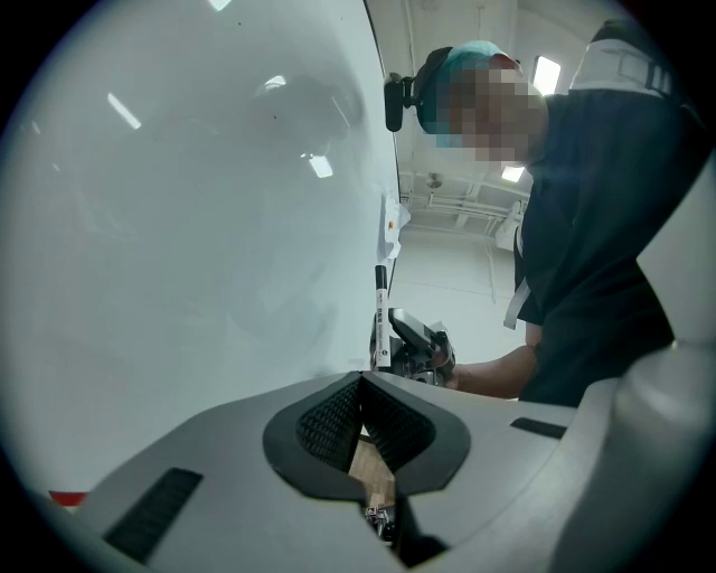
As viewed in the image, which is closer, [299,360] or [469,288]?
[299,360]

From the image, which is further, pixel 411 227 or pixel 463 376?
pixel 411 227

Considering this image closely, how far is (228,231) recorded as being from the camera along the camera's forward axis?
8.5 centimetres

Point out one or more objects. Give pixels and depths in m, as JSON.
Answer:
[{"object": "marker", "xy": [383, 318], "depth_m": 0.202}]

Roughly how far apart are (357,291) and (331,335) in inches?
4.36

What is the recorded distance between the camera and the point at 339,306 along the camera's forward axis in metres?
0.256

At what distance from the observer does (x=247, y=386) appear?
4.19 inches

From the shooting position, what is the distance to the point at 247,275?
0.104 metres

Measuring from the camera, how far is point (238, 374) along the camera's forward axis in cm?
9.9

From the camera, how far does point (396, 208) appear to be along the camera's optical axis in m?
0.568

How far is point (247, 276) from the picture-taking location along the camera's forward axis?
104mm

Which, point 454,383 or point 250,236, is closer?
point 250,236

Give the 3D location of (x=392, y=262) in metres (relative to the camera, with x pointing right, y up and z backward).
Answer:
(0.135, 0.099, -0.678)

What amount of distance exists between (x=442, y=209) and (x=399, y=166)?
897 mm

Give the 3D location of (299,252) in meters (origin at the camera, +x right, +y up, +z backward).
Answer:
(-0.056, 0.032, -0.153)

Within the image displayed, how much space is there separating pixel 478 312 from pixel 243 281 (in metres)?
2.463

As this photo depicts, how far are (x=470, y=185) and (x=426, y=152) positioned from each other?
69.2 centimetres

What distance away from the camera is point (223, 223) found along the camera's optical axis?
0.080m
